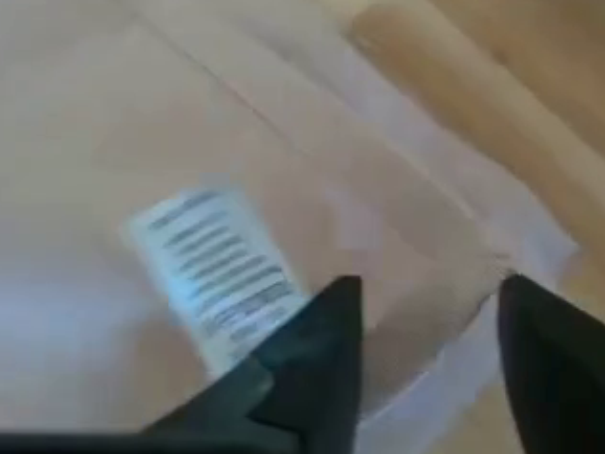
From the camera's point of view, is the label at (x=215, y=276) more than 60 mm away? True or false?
true
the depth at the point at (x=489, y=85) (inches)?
6.3 in, roughly.
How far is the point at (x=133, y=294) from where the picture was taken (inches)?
About 5.3 in from the camera.
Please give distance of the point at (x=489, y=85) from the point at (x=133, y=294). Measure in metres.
My estimate is 0.102 m.
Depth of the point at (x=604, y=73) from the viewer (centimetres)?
Approximately 16.6 cm.
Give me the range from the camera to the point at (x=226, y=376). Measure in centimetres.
I'd say 6.9 cm.
